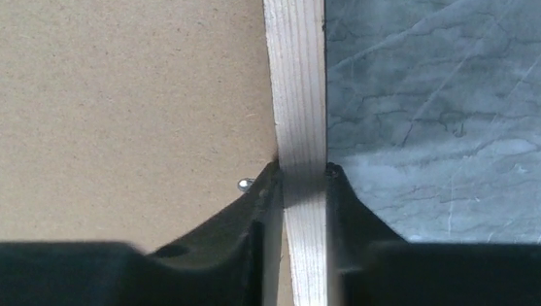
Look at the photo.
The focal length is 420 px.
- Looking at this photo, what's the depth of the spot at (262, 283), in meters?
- 0.085 m.
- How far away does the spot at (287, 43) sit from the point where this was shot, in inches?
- 4.6 in.
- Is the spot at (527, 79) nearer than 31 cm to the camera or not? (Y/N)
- Y.
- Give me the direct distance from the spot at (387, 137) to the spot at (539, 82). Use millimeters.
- 54 mm.
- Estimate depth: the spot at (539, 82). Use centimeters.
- 12.8 cm.
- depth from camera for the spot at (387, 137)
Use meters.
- 0.150 m.
